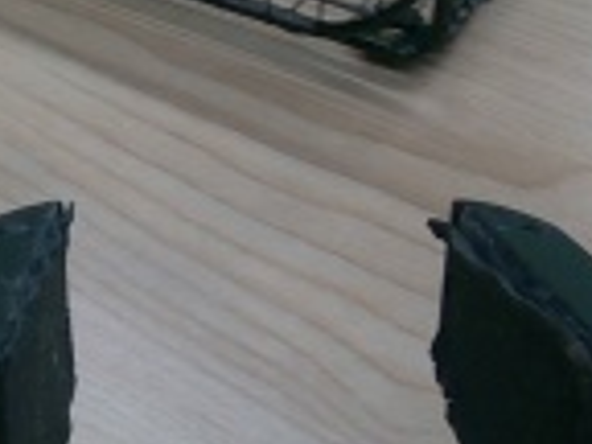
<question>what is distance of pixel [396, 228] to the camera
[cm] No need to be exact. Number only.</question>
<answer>18</answer>
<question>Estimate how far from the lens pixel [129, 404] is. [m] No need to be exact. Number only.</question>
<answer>0.16</answer>
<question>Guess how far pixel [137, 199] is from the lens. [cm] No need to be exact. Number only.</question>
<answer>19</answer>
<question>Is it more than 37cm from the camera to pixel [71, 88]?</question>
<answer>no</answer>
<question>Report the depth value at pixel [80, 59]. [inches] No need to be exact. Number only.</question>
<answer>8</answer>
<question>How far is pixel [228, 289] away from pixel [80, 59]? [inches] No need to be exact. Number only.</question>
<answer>3</answer>
